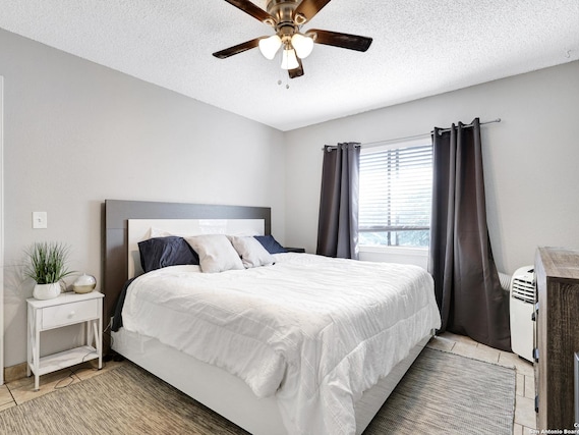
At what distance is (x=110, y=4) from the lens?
1.92m

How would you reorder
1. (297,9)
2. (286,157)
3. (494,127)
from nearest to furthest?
(297,9) → (494,127) → (286,157)

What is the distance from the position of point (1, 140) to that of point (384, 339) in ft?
9.54

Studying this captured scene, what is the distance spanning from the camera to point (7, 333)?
2173 millimetres

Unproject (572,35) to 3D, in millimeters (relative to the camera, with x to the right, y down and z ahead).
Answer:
(2101, -1352, 2203)

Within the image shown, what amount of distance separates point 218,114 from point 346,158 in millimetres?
1695

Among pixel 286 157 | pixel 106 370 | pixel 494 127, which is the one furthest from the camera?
pixel 286 157

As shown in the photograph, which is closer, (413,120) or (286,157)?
(413,120)

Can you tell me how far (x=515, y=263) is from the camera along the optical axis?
112 inches

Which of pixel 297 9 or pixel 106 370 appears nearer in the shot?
pixel 297 9

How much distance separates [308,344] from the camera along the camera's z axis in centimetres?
131

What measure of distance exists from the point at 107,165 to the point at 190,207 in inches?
34.2

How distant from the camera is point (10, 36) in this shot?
2.19 meters

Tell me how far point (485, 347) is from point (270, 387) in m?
2.43

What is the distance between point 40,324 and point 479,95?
4262 millimetres

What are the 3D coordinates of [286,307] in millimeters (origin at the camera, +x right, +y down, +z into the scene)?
(-15, 452, 1508)

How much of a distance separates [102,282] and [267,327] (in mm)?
1917

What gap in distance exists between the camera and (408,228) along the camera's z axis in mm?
3568

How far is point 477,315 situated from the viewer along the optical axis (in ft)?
9.55

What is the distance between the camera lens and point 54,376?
7.43ft

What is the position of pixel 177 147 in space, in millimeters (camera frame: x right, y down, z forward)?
(-1201, -755, 3212)

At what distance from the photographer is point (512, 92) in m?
2.86
